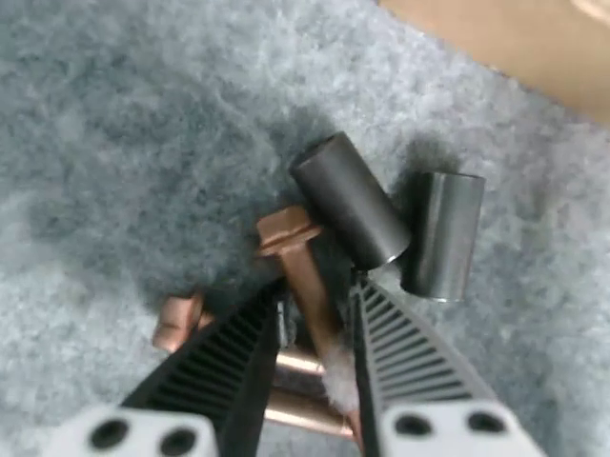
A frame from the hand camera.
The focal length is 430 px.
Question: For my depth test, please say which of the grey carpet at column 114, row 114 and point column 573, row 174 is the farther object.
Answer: Point column 573, row 174

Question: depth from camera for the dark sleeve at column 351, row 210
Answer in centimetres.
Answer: Roughly 11.2 cm

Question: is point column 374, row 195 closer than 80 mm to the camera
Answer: No

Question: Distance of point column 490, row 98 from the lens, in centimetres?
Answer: Roughly 12.7 cm

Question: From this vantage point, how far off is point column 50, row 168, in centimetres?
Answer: Roughly 11.1 cm

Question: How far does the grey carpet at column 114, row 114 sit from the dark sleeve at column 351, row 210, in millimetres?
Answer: Roughly 66 mm

